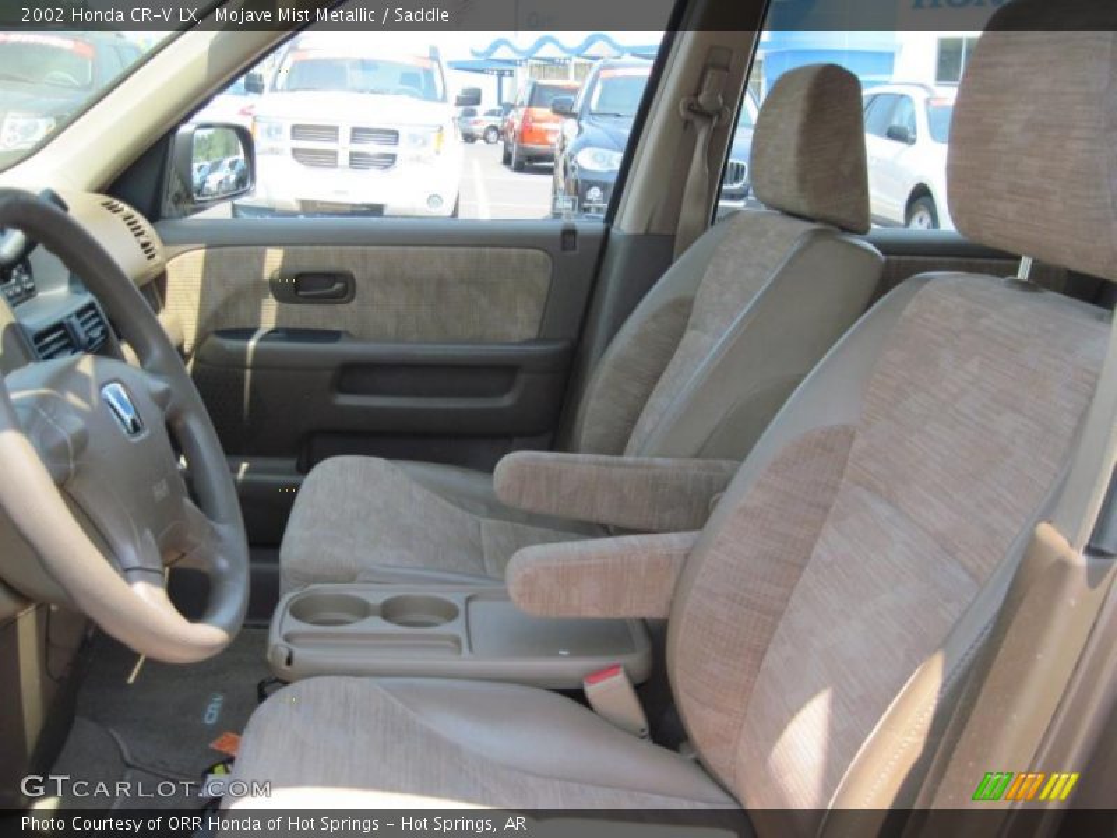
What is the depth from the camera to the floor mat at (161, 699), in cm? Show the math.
Opposite edges: (78, 702), (257, 702)
Actual span parallel to the image plane ≈ 33.7 cm
Span in pixels = 257 − 78 = 179 px
Focal length ≈ 1260 px
Distance from the camera = focal length × actual span / span in pixels = 1260 × 33.7 / 179 = 237.2 cm
